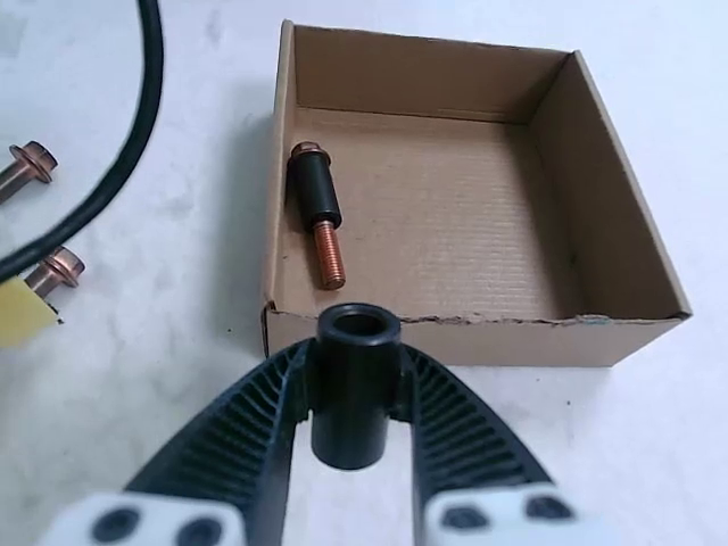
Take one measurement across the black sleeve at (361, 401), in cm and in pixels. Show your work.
True span ≈ 4.4 cm
Edge pixels: (361, 304), (361, 469)
Span in the image = 469 - 304 = 165 px
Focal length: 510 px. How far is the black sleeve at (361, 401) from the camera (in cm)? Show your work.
Depth = focal length × true span / span in the image = 510 × 4.4 / 165 = 13.6 cm
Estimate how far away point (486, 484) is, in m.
0.08
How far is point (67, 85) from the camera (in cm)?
29.0
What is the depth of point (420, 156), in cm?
29.0
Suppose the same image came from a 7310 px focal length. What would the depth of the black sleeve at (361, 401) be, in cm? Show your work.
Depth = focal length × true span / span in the image = 7310 × 4.4 / 165 = 194.9 cm
